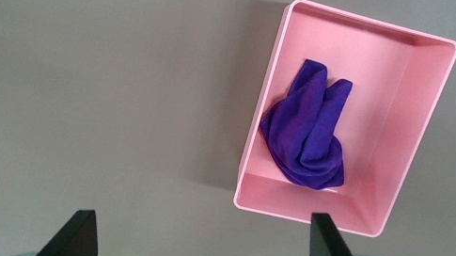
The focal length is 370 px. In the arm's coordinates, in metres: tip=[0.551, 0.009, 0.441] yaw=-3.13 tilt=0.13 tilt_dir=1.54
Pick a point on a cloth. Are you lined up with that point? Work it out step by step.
Cloth: at (299, 124)
Going straight down, the gripper lands at: (223, 59)
Gap right in the image ≈ 0.118 m
Gap up in the image ≈ -0.096 m
Image right, in the arm's axes = (cos(yaw), sin(yaw)) = (cos(-3.13), sin(-3.13)) = (-1.000, -0.012)
Image up, in the arm's axes = (-sin(yaw), cos(yaw)) = (0.012, -1.000)
Move = gap right * image right + gap up * image up = 0.118 * (-1.000, -0.012) + (-0.096) * (0.012, -1.000) = (-0.119, 0.095) m
Goal = tip + move = (0.551, 0.009) + (-0.119, 0.095) = (0.432, 0.104) m
Length of the move = sqrt((-0.119)^2 + 0.095^2) = 0.152 m
Lined up (within 0.02 m)? 0.152 >= 0.02, so no
